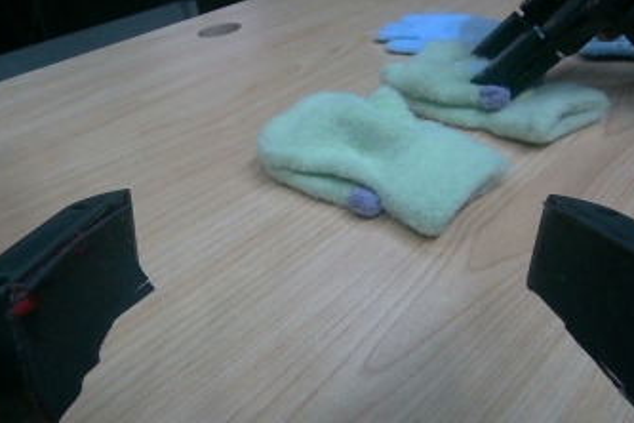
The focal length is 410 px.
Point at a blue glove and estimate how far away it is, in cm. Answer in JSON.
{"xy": [421, 27], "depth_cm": 35.0}
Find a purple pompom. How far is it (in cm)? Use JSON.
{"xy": [364, 199], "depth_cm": 18.1}
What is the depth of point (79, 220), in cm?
7.6
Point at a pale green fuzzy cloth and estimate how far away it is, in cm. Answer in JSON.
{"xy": [556, 107], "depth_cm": 21.2}
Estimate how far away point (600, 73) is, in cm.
26.5
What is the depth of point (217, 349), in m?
0.14
